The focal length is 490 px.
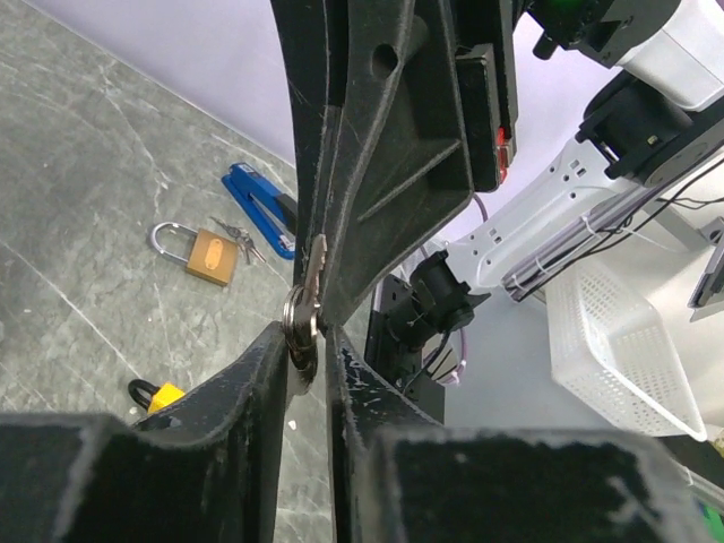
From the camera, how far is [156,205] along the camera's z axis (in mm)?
576

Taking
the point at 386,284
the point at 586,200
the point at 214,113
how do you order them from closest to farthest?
the point at 586,200 < the point at 386,284 < the point at 214,113

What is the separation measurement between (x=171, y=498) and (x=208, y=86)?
0.83 meters

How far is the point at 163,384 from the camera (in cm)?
44.7

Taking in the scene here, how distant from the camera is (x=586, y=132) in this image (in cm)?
47.4

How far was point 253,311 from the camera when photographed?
1.859 feet

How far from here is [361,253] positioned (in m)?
0.15

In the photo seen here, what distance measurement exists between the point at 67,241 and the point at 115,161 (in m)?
0.15

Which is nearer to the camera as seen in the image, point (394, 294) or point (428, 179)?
point (428, 179)

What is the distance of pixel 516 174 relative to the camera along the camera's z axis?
83.0cm

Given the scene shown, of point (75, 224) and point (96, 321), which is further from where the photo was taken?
point (75, 224)

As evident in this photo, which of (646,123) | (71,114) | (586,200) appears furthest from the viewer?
(71,114)

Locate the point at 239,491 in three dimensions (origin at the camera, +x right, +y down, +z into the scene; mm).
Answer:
(-18, 33, 71)

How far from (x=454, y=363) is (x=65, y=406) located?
19.73 inches

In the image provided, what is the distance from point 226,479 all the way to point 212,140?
72.1 centimetres

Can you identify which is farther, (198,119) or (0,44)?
(198,119)

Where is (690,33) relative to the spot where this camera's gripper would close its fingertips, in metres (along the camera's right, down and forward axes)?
(0.232, -0.175, 0.186)

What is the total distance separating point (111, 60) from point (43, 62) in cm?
10.2

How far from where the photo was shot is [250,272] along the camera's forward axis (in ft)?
1.97

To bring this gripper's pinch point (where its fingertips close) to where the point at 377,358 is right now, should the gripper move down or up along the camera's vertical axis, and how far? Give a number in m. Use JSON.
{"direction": "down", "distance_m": 0.092}

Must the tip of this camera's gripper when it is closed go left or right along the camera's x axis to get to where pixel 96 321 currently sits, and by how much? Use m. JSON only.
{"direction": "left", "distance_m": 0.236}

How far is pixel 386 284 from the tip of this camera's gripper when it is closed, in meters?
0.58

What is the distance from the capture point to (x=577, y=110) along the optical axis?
74.8 cm

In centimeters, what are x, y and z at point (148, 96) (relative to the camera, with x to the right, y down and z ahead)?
(-31.2, -25.5, 69.1)

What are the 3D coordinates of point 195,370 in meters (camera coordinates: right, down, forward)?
(-0.168, 0.099, 0.478)

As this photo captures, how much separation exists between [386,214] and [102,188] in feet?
1.63

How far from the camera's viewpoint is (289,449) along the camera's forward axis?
0.48m
